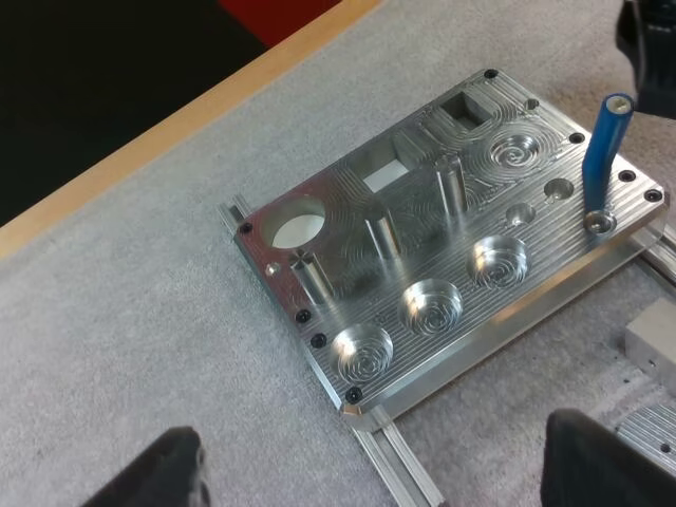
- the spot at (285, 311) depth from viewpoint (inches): 16.8
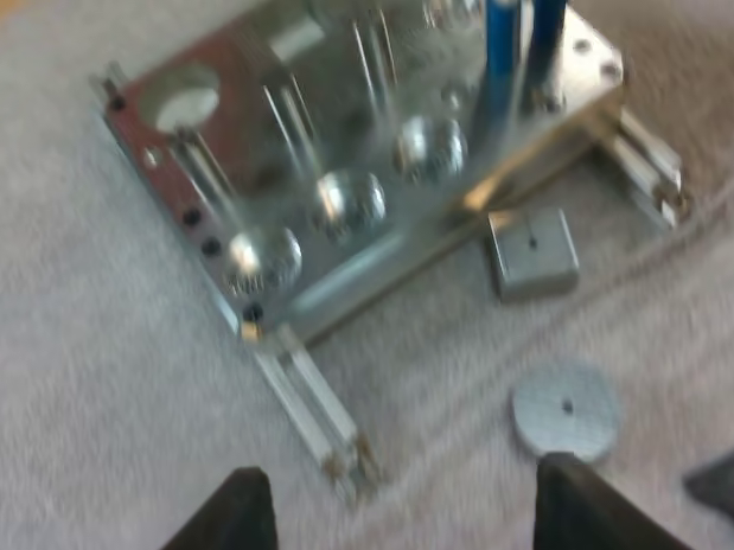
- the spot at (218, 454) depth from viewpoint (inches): 15.3
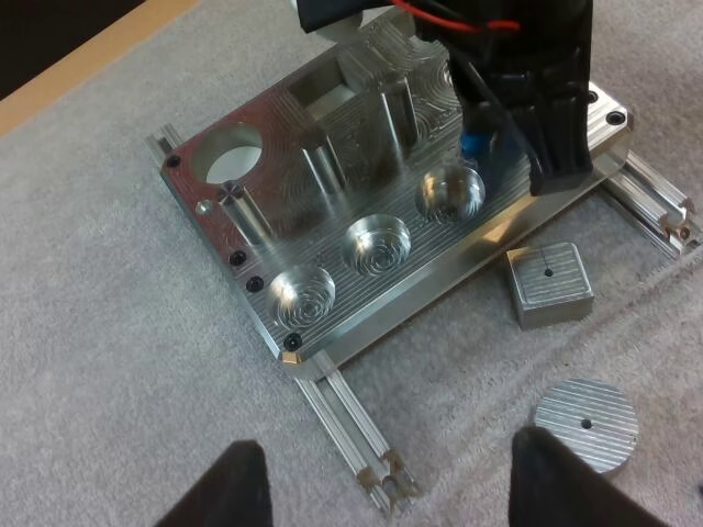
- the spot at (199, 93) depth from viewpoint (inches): 21.8
